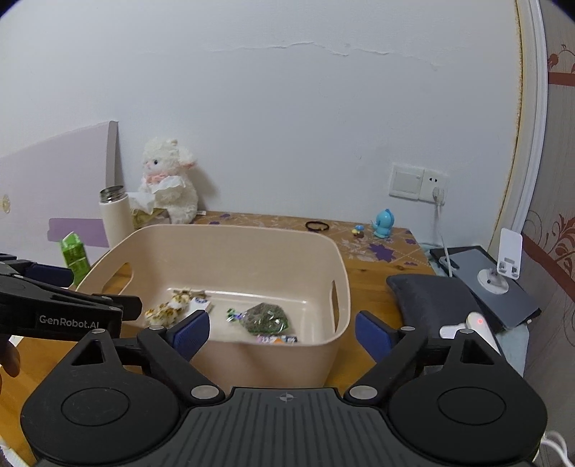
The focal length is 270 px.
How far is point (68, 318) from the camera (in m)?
0.09
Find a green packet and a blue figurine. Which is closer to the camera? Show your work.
Green packet: pixel (264, 318), depth ≈ 34.9 cm
Blue figurine: pixel (385, 223), depth ≈ 61.6 cm
Comparison: 34.9 < 61.6
Closer to the camera: green packet
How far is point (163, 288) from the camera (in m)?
0.42
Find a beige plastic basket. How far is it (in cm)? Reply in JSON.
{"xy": [230, 235], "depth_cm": 38.5}
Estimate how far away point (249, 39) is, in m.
0.50
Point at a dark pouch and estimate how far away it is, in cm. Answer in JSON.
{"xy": [435, 298], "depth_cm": 34.8}
